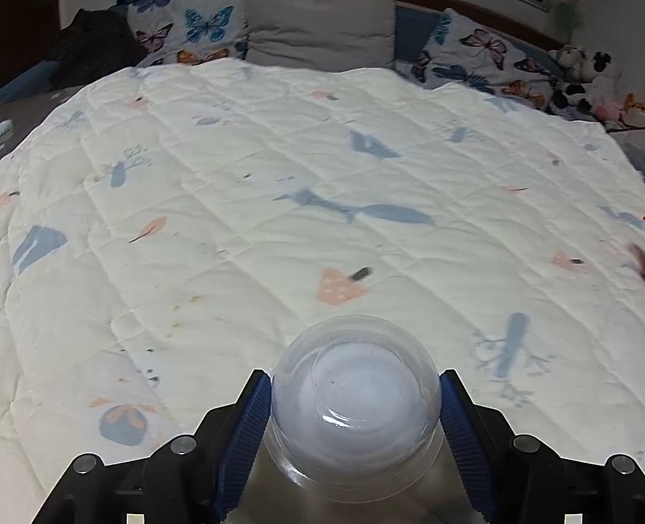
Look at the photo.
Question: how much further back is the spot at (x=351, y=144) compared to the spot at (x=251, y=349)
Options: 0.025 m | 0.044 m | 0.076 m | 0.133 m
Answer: 0.133 m

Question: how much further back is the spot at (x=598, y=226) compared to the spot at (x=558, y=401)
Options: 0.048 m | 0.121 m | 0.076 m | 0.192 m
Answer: 0.121 m

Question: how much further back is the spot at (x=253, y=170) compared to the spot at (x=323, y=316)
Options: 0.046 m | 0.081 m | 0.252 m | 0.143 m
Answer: 0.081 m

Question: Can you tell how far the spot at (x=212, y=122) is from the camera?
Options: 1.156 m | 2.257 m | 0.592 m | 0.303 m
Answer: 0.303 m

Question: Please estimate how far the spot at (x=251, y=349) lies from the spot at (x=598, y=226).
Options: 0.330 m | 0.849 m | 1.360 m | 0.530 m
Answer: 0.330 m

